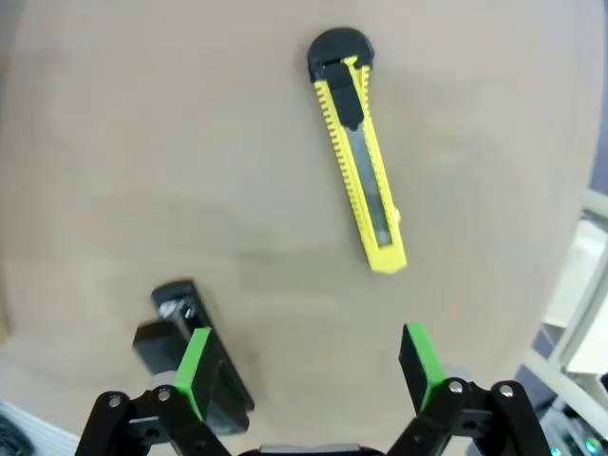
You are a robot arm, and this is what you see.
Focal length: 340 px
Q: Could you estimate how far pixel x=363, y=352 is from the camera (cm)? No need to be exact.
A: 24
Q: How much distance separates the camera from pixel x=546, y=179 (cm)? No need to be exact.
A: 20
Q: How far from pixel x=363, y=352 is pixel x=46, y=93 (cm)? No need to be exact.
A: 30
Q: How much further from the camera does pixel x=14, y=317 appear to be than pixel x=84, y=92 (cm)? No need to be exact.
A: 6
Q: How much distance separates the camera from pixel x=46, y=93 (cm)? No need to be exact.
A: 18
